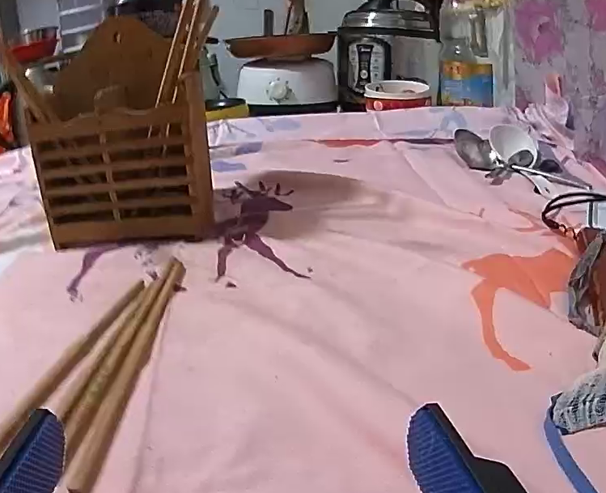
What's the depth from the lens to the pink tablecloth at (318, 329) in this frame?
27.7 centimeters
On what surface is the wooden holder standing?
A pink cloth-covered table
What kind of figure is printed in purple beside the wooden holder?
A deer with antlers
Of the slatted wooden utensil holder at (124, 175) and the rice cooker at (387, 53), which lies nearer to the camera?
The slatted wooden utensil holder
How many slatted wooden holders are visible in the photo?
There is one slatted wooden holder.
